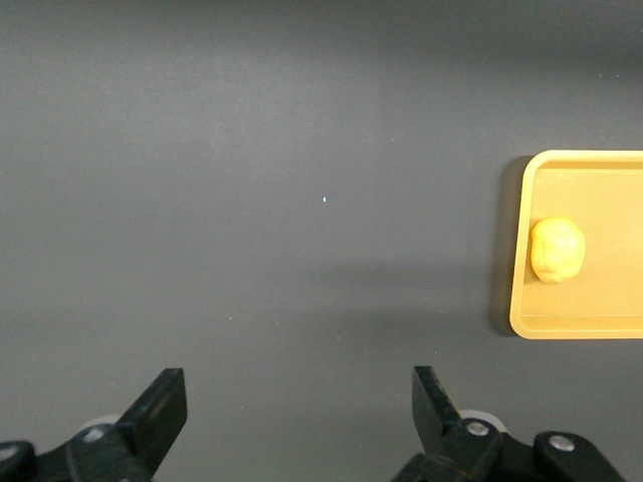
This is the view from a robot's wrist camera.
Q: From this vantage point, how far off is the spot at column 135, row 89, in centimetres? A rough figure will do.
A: ~51 centimetres
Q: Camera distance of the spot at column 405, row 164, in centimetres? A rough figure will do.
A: ~53 centimetres
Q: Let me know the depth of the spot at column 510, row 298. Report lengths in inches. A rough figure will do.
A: ~22 inches
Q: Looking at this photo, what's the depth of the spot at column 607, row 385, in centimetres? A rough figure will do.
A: ~60 centimetres
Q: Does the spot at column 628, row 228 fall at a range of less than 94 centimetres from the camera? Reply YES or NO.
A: YES
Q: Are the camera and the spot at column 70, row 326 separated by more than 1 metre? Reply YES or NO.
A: NO
